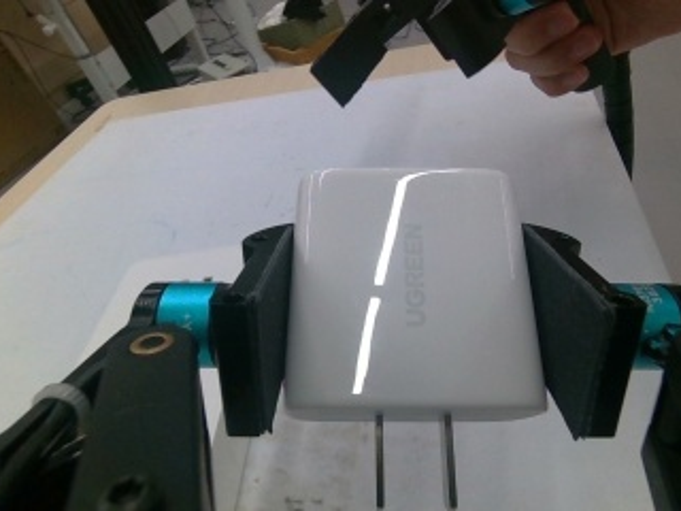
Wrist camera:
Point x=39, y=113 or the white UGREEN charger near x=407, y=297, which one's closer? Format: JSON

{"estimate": "white UGREEN charger near x=407, y=297"}

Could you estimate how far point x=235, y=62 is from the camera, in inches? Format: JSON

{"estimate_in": 79.9}

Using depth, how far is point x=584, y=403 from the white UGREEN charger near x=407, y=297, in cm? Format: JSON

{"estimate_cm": 3.3}

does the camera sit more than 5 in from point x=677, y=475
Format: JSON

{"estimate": false}

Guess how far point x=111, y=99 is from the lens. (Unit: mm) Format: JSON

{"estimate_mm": 2078}

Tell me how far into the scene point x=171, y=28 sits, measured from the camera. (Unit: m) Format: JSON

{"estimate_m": 2.381}

